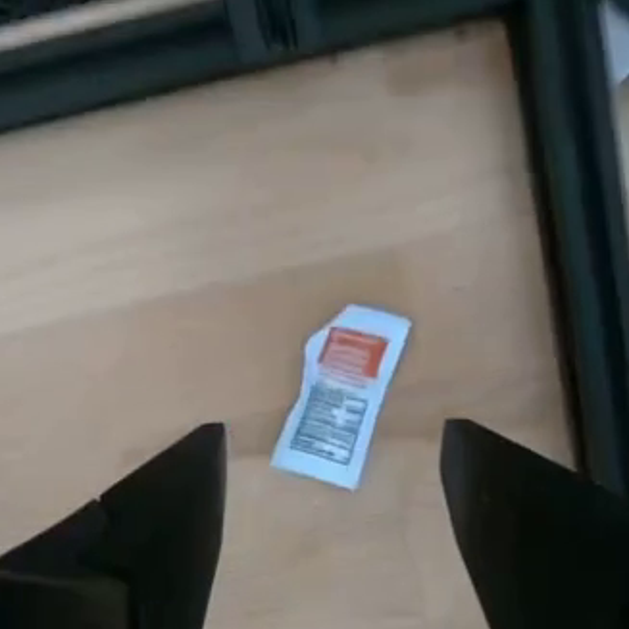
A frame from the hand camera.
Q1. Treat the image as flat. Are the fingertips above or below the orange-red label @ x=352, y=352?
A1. below

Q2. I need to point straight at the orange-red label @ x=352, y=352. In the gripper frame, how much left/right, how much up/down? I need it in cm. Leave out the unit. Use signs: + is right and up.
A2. [1.7, -2.3]

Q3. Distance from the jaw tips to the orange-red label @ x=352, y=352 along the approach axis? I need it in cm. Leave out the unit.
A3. 10.0

